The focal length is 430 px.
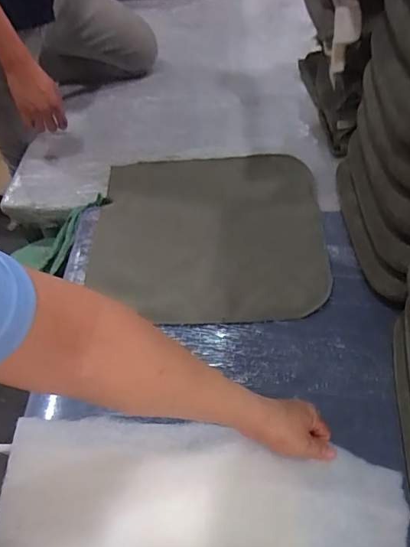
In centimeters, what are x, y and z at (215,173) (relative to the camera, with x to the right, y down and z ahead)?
(2.8, -21.0, 107.4)

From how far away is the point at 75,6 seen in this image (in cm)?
132.8

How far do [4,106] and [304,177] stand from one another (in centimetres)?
70.7

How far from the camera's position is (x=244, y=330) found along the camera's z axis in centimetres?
76.2

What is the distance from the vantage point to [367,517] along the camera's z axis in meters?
0.486

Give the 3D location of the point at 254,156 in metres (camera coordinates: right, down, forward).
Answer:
(0.121, -0.256, 1.111)

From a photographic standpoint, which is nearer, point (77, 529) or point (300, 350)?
point (77, 529)

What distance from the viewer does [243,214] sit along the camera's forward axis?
95.4 centimetres

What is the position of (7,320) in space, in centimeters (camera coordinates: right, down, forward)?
(-13.3, 3.6, 29.7)

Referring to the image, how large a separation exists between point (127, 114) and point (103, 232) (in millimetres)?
494

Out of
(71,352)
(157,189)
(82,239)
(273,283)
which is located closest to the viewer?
(71,352)

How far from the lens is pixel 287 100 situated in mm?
1325

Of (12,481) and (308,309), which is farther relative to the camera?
(308,309)

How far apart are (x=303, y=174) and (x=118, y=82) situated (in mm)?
667

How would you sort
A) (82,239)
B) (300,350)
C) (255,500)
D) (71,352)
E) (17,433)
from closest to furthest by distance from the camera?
1. (71,352)
2. (255,500)
3. (17,433)
4. (300,350)
5. (82,239)

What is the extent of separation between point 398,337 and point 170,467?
431 millimetres

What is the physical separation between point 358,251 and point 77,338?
66.4 centimetres

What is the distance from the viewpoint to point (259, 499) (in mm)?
470

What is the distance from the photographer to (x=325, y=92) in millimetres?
1290

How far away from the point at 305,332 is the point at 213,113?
2.646ft

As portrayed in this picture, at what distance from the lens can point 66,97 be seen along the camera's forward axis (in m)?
1.399

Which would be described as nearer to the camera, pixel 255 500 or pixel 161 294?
pixel 255 500

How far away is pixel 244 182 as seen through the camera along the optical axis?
3.441 feet
